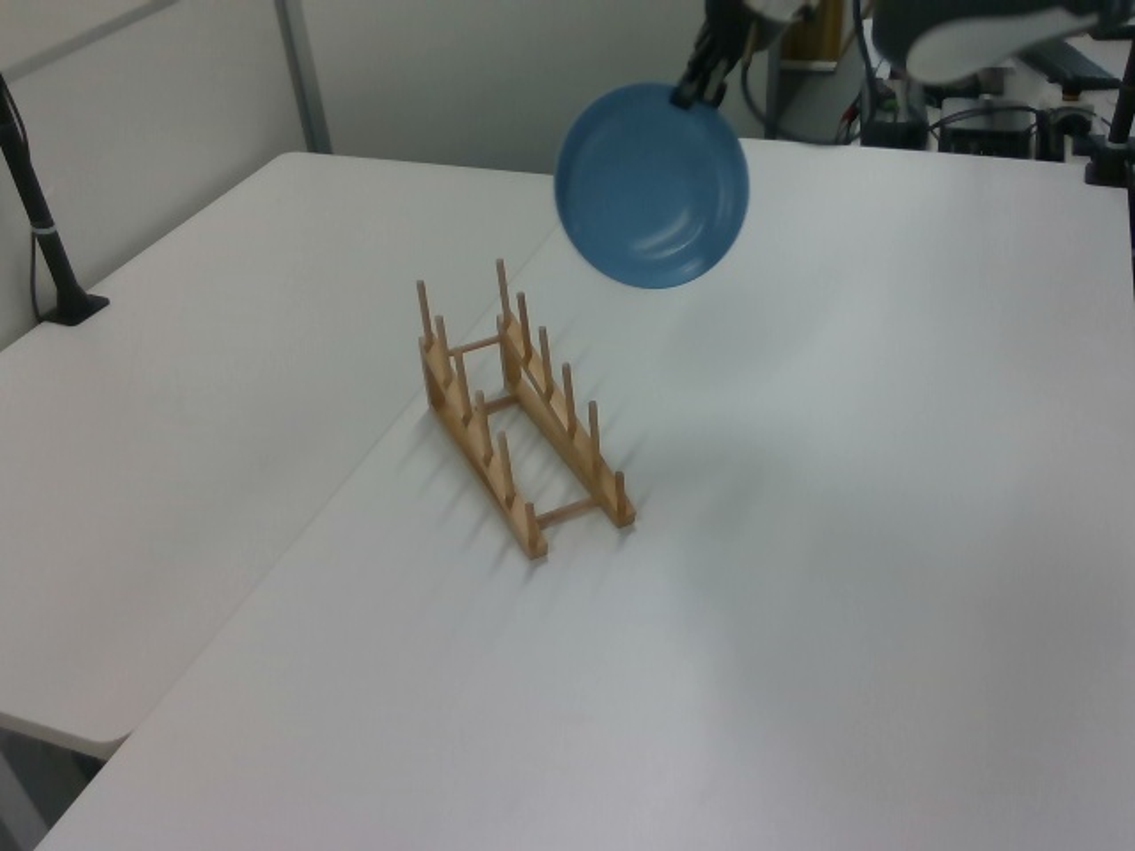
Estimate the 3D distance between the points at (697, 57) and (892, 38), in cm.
22.6
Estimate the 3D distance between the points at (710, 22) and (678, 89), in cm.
11.5
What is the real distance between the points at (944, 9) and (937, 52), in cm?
3.1
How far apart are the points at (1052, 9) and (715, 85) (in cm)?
28.9
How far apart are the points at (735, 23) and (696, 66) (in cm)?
8.7
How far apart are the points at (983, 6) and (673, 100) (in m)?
0.352
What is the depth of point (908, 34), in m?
0.786
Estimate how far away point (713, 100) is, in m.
0.966
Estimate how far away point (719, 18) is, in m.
0.922
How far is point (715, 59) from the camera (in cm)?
95.1
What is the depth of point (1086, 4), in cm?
76.4
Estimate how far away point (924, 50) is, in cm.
78.9
